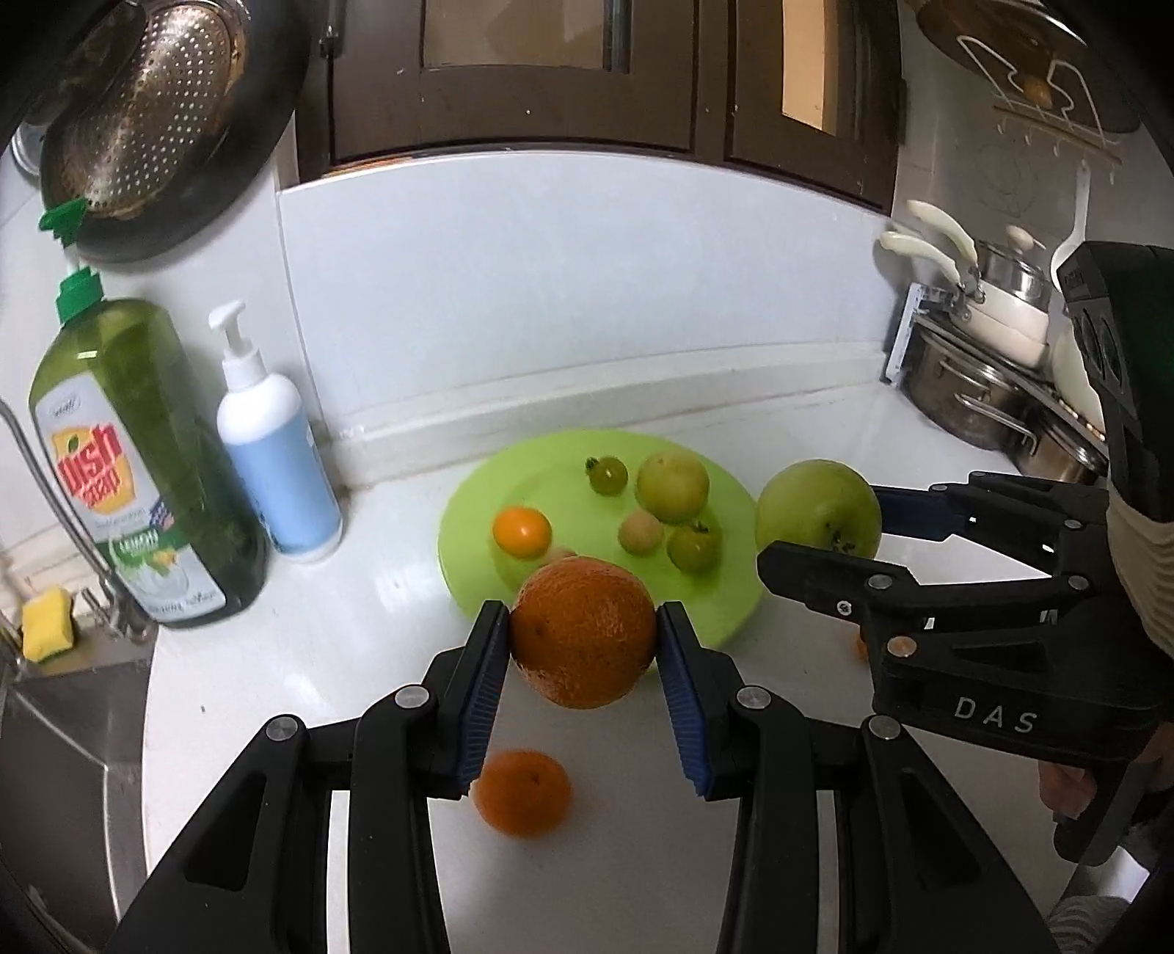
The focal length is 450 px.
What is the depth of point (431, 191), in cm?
24.6
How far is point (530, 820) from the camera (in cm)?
14.8
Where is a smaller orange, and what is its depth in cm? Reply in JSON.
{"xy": [519, 528], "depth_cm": 27.5}
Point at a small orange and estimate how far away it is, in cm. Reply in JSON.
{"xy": [523, 789], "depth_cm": 15.3}
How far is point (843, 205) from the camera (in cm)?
36.9
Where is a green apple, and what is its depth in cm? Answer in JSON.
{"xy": [821, 505], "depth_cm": 13.3}
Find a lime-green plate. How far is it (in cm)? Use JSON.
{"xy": [540, 472], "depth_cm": 34.7}
